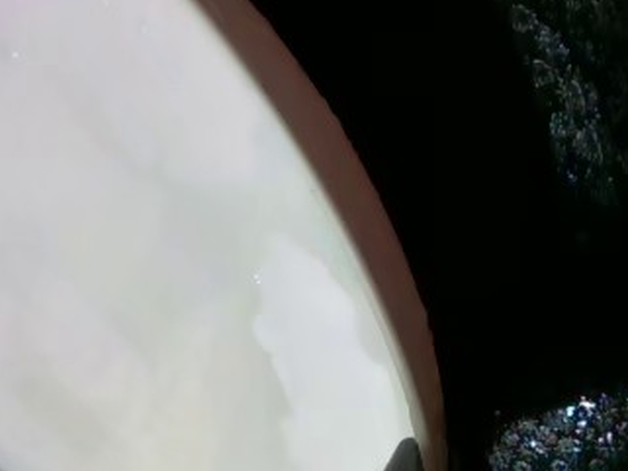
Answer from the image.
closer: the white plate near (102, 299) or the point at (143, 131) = the point at (143, 131)
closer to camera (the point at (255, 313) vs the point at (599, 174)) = the point at (599, 174)
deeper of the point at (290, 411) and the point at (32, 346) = the point at (32, 346)
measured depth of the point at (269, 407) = 116 millimetres
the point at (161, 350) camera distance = 127 millimetres
